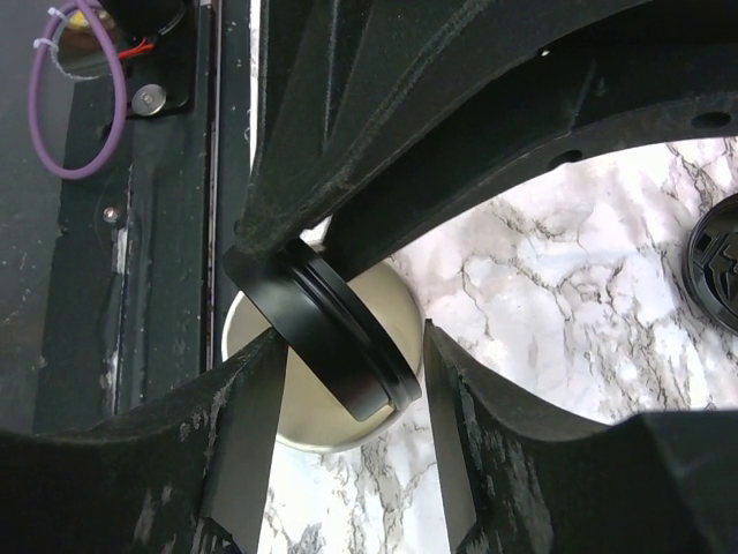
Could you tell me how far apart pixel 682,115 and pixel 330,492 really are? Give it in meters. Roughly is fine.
Approximately 0.26 meters
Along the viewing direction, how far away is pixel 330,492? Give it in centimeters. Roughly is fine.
Approximately 28 centimeters
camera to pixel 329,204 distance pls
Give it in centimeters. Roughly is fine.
Approximately 11 centimeters
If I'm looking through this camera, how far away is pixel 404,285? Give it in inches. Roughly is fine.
Approximately 7 inches
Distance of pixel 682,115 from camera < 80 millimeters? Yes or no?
No
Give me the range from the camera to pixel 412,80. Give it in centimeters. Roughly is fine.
Approximately 9 centimeters
